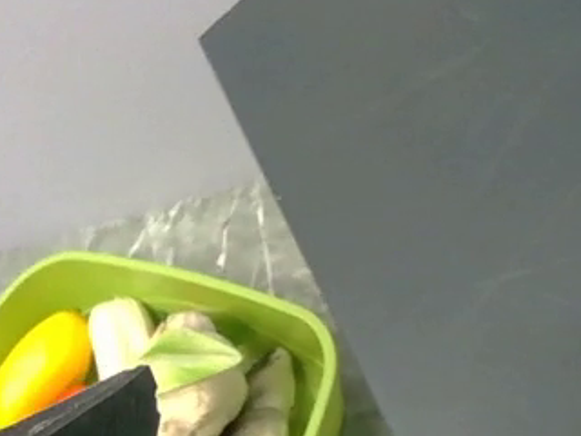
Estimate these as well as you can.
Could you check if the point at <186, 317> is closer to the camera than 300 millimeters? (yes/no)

no

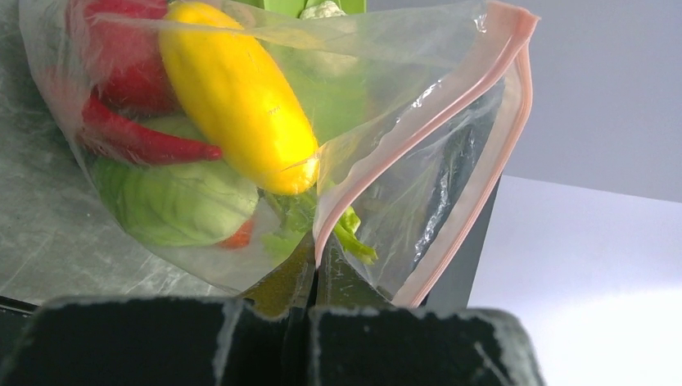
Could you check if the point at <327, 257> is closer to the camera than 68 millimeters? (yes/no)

no

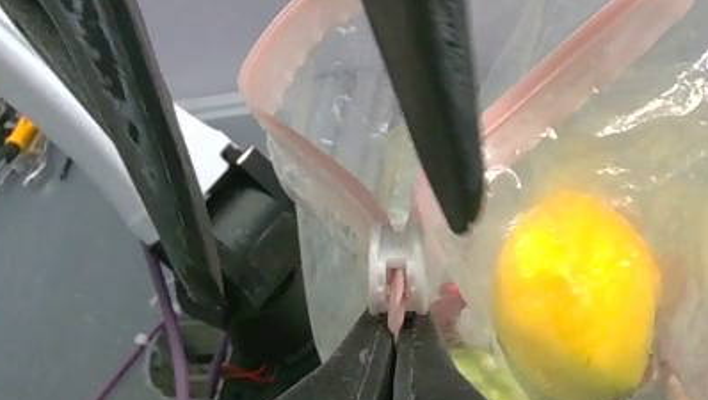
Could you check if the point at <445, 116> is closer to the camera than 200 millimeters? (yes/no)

yes

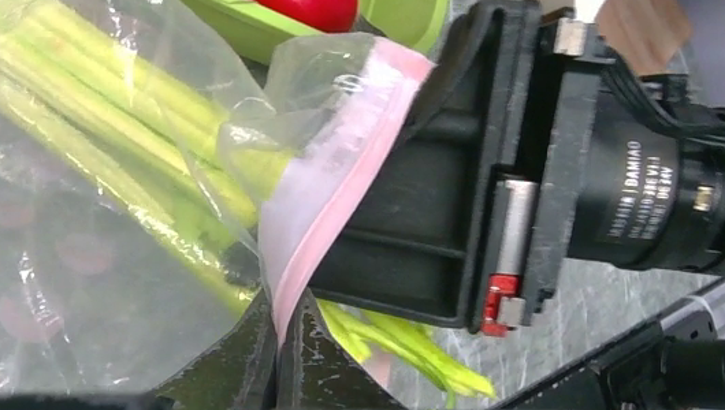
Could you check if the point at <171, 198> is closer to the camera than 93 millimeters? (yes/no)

no

